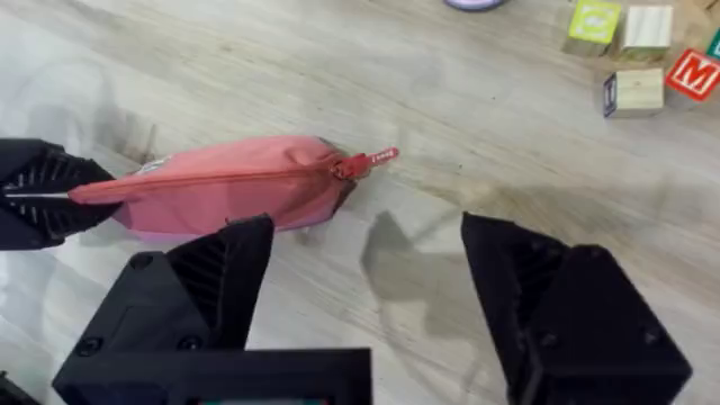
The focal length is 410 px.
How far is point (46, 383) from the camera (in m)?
0.45
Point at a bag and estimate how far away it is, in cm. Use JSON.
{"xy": [284, 178], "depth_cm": 30.7}
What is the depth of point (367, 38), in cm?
38.2
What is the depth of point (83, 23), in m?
0.47
